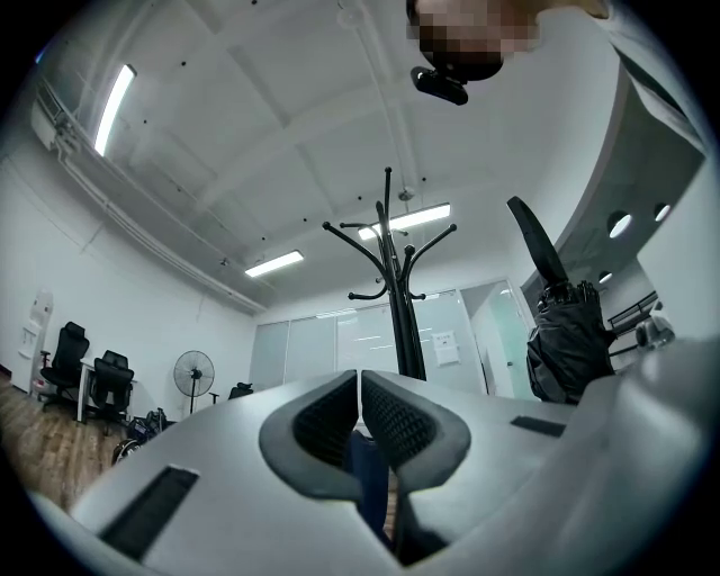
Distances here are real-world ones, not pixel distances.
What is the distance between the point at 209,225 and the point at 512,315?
618.1cm

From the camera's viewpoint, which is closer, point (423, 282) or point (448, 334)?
point (448, 334)

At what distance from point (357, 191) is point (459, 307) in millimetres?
2652

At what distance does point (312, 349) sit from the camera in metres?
3.154

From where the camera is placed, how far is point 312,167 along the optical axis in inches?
89.51

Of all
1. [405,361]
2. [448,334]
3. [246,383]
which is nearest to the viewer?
[405,361]

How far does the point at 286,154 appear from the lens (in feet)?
6.717

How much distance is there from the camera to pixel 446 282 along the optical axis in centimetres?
291.1

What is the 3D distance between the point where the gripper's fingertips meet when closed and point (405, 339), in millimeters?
266

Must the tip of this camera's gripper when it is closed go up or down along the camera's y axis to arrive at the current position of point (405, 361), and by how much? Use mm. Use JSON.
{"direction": "down", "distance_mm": 103}

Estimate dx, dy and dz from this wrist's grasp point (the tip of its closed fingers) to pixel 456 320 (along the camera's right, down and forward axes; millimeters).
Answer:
(1581, 485, 2451)

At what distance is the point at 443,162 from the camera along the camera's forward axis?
2.231 metres

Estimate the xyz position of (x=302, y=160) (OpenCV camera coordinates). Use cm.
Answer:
(-87.8, -193.9, 215.8)

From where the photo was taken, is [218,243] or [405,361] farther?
[218,243]

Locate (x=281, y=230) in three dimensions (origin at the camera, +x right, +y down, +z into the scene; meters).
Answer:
(-1.620, -1.198, 3.255)

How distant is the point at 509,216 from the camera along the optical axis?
2574 millimetres

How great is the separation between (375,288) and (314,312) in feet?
4.608

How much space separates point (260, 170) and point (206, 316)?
3.179 m

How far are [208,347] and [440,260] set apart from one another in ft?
16.954

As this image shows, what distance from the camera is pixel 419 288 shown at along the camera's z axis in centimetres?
305.6

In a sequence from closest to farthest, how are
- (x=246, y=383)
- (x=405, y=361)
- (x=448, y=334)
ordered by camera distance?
(x=405, y=361) < (x=448, y=334) < (x=246, y=383)

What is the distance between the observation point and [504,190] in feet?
7.833

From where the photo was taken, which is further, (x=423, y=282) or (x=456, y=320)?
(x=423, y=282)

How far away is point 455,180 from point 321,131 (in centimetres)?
231.9

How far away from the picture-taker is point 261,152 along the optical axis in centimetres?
193.4

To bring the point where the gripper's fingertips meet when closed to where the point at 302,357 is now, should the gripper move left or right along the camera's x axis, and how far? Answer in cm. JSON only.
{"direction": "left", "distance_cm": 115.4}

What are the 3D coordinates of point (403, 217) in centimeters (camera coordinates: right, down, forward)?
(55.6, -89.6, 204.9)
